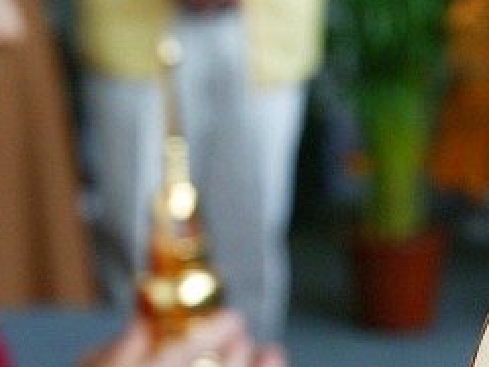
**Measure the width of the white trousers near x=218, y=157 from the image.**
0.36 meters.

